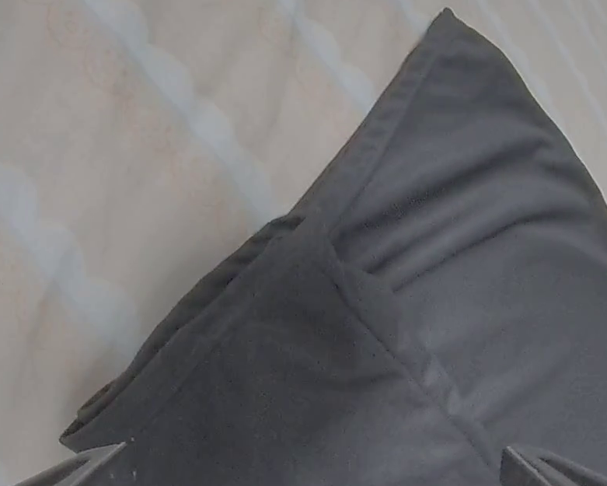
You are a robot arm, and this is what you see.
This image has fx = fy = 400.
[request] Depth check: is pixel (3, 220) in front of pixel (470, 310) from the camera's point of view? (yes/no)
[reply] Yes
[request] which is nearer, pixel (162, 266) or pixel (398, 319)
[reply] The nearer one is pixel (162, 266).
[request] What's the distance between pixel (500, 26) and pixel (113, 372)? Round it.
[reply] Just about 13 inches.
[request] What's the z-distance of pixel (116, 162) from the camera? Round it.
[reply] Depth: 6 inches.
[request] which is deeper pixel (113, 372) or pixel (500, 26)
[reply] It would be pixel (500, 26).
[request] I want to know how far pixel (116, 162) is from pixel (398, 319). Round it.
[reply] The distance is about 5 inches.
